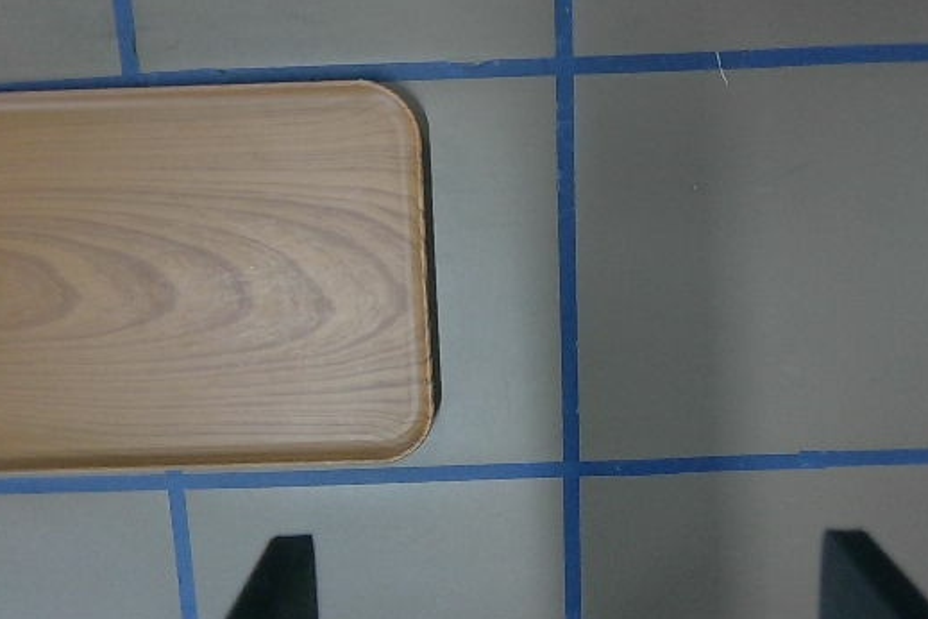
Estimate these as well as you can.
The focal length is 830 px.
Measured only along the gripper's pointing direction, how far away from the fingertips is the tray at (174,278)? [inches] No need to be exact. Just the number. Answer: 13
In this wrist-cam shot, is the tray at (174,278) right of the fingers? Answer: no
